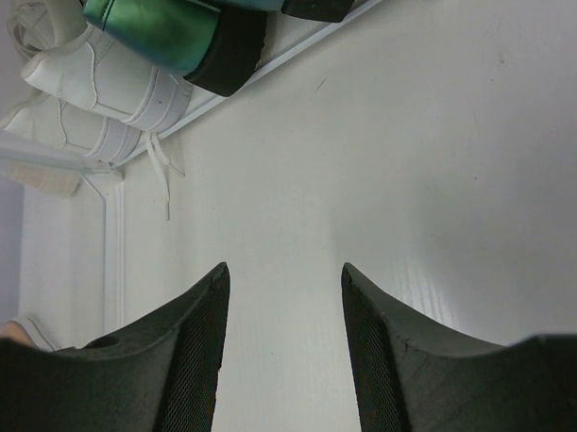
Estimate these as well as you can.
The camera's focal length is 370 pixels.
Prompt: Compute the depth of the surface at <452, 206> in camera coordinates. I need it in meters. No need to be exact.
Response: 0.19 meters.

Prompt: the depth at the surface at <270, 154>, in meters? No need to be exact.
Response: 0.28 meters.

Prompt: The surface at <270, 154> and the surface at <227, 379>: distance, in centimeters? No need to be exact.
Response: 18 centimeters.

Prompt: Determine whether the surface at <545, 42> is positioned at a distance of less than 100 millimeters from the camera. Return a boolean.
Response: False

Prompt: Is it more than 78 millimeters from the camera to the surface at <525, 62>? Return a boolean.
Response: True

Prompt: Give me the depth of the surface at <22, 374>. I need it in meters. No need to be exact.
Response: 0.04 meters.

